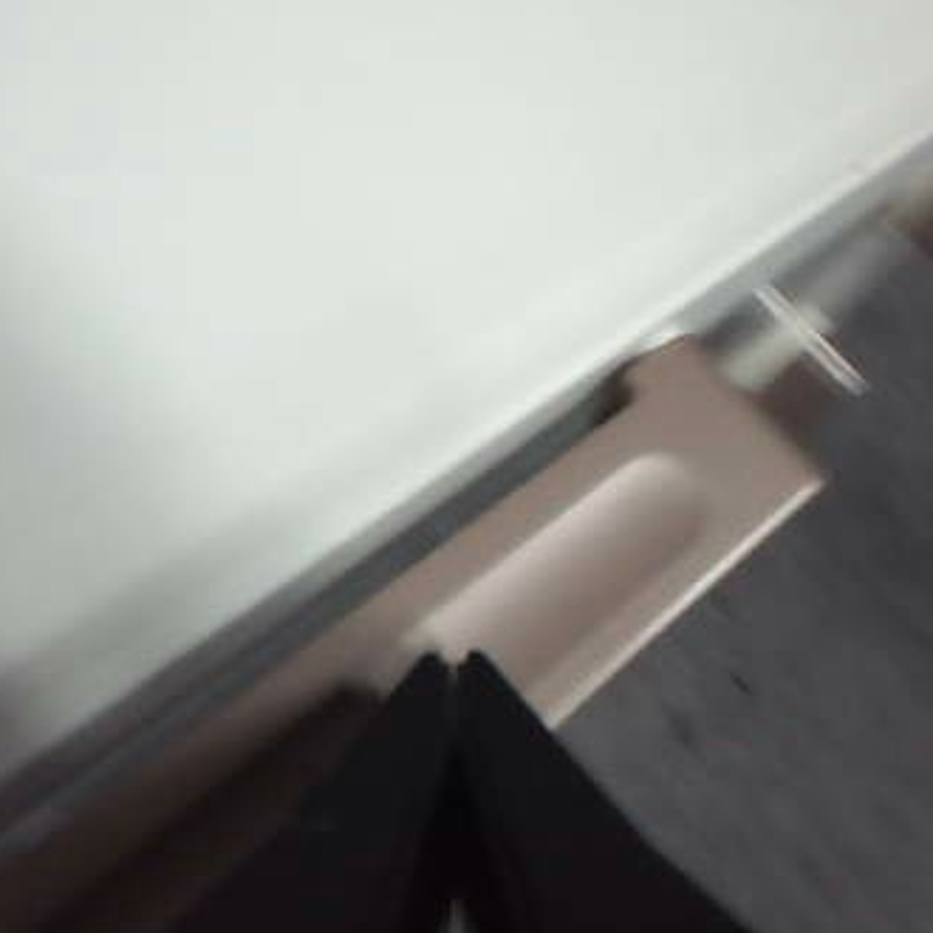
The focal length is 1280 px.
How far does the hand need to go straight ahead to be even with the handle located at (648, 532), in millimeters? About 22 millimeters
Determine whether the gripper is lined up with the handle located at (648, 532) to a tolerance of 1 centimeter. No
